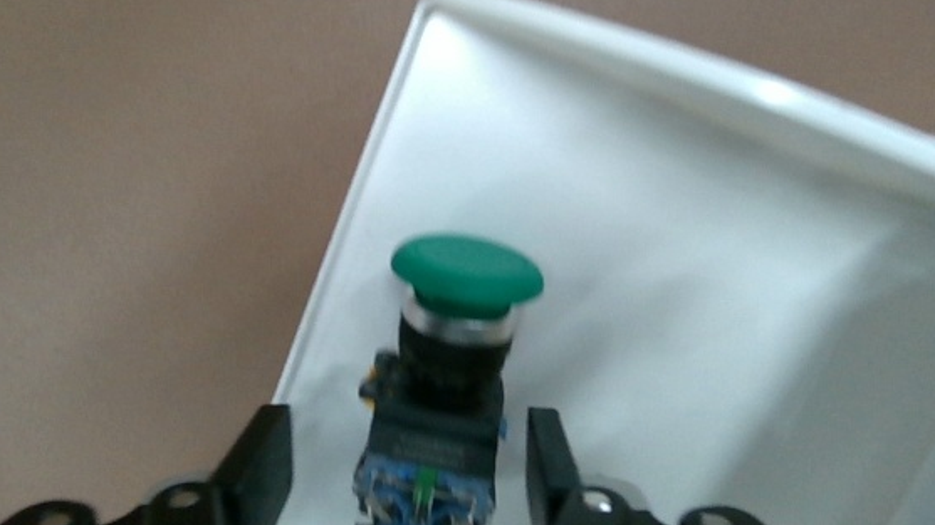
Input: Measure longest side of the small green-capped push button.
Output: About 41 millimeters
